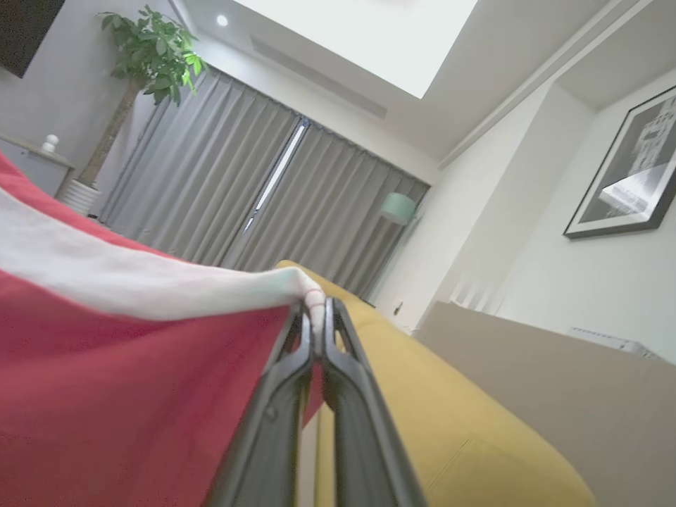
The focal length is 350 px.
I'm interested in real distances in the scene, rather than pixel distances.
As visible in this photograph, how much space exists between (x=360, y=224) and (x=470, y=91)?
155.7 centimetres

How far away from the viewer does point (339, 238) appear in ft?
12.147

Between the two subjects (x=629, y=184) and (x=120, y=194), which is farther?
(x=120, y=194)

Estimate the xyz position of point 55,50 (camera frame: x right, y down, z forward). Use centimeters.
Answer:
(-198.9, -144.4, 235.8)

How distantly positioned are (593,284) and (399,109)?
2.532m

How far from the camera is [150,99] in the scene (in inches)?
137.99

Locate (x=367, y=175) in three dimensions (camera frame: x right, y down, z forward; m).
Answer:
(0.308, -0.813, 3.765)

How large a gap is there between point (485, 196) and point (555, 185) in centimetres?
33.4

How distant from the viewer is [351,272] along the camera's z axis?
12.111 ft

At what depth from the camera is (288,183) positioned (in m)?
3.704

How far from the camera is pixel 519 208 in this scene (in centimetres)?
183.3

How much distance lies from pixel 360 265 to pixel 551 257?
2264 mm

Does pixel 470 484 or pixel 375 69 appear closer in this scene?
pixel 470 484

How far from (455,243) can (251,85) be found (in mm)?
2856

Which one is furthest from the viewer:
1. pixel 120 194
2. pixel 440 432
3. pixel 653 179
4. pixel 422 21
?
pixel 120 194

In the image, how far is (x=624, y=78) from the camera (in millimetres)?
1636

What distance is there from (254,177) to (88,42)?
1.706 metres

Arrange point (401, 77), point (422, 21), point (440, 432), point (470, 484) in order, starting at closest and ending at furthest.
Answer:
point (470, 484)
point (440, 432)
point (422, 21)
point (401, 77)

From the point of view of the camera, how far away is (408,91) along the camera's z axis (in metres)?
2.952

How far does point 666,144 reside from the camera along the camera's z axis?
1.229 metres

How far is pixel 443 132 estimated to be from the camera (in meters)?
3.257

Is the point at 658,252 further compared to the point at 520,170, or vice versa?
the point at 520,170

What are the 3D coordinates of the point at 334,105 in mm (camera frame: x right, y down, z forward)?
(-40, -1515, 3711)
